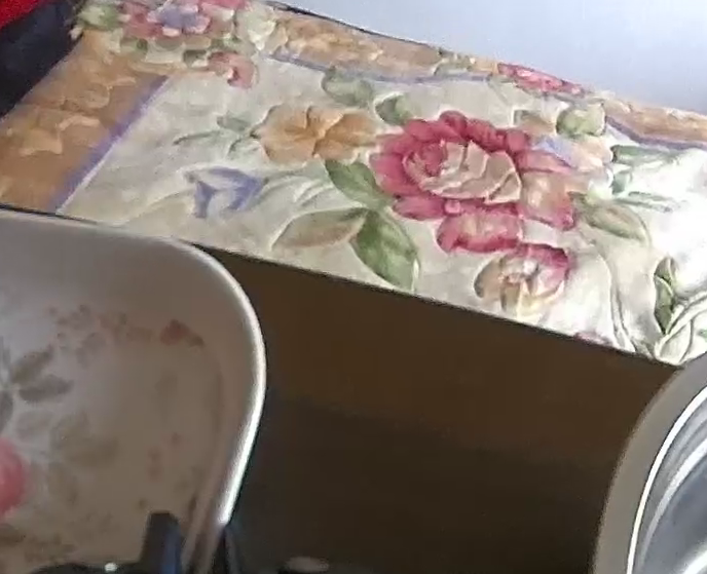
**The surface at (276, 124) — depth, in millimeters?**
955 millimeters.

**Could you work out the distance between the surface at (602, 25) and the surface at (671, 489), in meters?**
1.758 meters.

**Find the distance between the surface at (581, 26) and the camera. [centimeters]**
170.5 centimeters.

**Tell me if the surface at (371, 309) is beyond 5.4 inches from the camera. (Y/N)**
Y.

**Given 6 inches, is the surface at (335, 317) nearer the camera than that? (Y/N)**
N.

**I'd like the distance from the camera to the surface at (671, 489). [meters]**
0.157 meters.

